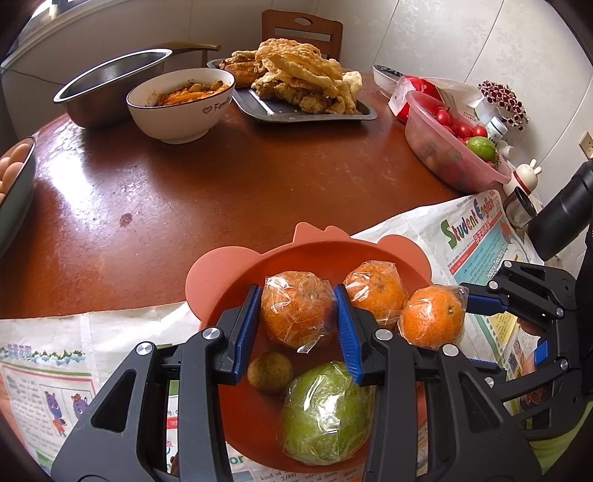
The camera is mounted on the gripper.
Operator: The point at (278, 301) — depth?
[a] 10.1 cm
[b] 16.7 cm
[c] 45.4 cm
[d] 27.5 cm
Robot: a
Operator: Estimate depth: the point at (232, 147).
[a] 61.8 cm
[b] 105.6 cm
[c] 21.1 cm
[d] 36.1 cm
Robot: c
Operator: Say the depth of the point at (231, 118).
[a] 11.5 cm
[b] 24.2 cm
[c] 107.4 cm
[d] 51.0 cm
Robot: b
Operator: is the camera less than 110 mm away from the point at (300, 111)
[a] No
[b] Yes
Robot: a
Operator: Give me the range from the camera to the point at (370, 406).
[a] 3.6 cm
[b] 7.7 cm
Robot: b
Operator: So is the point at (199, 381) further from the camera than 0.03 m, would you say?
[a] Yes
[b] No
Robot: a
